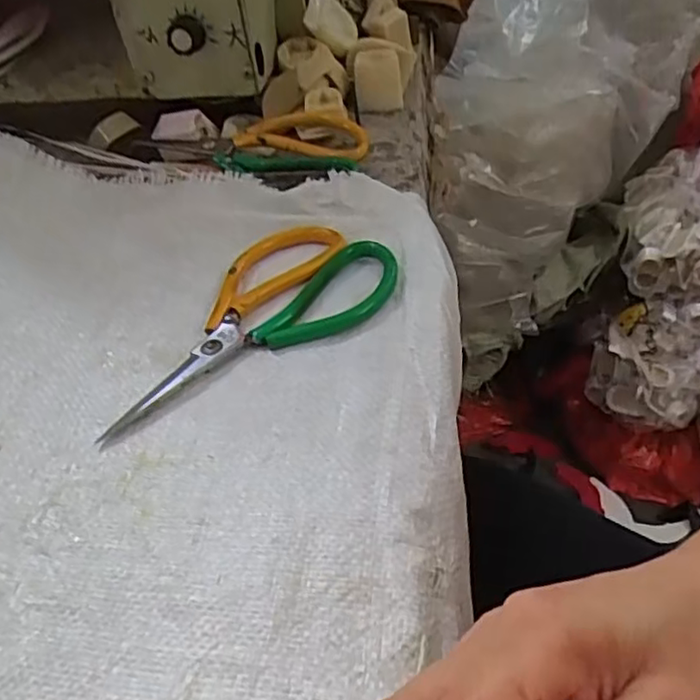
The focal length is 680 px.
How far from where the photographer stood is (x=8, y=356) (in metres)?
0.404

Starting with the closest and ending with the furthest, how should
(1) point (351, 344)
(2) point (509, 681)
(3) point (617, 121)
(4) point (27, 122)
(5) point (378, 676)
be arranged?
(2) point (509, 681), (5) point (378, 676), (1) point (351, 344), (4) point (27, 122), (3) point (617, 121)

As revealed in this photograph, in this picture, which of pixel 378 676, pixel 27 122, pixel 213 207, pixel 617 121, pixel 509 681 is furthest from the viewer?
pixel 617 121

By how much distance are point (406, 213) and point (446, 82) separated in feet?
2.043

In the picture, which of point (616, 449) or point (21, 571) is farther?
point (616, 449)

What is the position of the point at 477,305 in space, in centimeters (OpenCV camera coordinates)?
(18.6, -6.5, 99.7)

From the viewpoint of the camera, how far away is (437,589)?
0.924 ft

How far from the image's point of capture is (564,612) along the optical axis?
0.178 m

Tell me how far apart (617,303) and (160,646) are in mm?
1020

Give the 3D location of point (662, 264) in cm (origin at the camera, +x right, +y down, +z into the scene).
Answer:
(46.0, -12.6, 100.4)

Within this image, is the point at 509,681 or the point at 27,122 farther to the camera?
the point at 27,122

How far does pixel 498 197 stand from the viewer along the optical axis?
940 millimetres

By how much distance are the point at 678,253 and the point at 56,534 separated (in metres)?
0.936

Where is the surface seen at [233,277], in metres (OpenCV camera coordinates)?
(-0.071, -0.045, 0.417)

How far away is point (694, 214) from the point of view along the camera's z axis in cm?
101.7

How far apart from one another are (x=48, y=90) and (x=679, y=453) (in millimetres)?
965

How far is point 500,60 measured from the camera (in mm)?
956

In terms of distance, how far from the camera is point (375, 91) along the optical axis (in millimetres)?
575

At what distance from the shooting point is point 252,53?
522 millimetres

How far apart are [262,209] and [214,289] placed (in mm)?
75

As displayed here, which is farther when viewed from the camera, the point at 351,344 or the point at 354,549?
the point at 351,344

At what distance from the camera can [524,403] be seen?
119.8 centimetres

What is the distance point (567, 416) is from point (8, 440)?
100.4 cm
